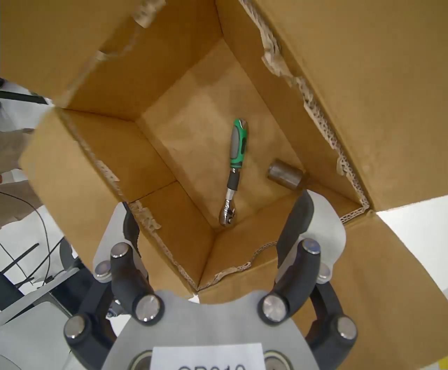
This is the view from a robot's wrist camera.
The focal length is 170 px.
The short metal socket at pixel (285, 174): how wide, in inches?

1.5 in

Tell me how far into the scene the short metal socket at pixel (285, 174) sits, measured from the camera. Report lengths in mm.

281 mm

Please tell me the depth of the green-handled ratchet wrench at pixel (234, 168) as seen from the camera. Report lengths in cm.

30.7 cm

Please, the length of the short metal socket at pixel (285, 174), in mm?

56 mm

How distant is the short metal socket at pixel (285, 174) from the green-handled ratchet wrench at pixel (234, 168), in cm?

8.8 cm

